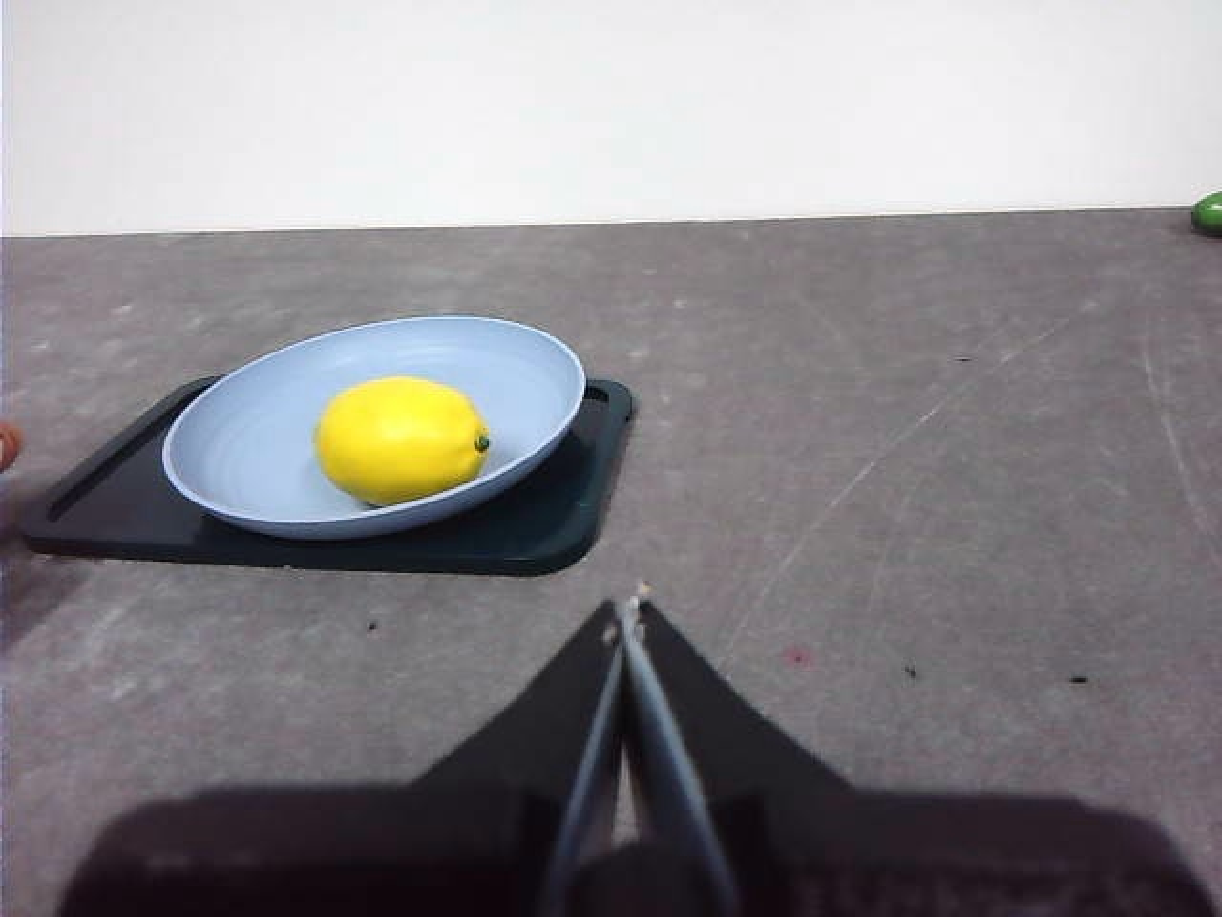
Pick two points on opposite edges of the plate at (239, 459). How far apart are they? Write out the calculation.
Actual size ≈ 18.9 cm
Edge pixels: (170, 480), (584, 377)
Size in pixels = sqrt((584 - 170)^2 + (480 - 377)^2) = 427 px
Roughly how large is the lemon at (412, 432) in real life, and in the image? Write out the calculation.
Actual size ≈ 6.8 cm
Edge pixels: (322, 463), (475, 412)
Size in pixels = sqrt((475 - 322)^2 + (463 - 412)^2) = 161 px
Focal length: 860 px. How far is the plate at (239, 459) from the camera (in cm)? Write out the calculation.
Distance = focal length * actual size / size in pixels = 860 * 18.9 / 427 = 38.1 cm
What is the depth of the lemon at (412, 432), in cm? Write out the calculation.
Distance = focal length * actual size / size in pixels = 860 * 6.8 / 161 = 36.3 cm
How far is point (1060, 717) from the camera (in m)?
0.270
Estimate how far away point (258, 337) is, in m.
0.586
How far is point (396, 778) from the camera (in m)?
0.267
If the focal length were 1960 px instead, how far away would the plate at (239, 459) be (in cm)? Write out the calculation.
Distance = focal length * actual size / size in pixels = 1960 * 18.9 / 427 = 86.8 cm
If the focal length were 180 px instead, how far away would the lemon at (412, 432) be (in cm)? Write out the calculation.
Distance = focal length * actual size / size in pixels = 180 * 6.8 / 161 = 7.6 cm
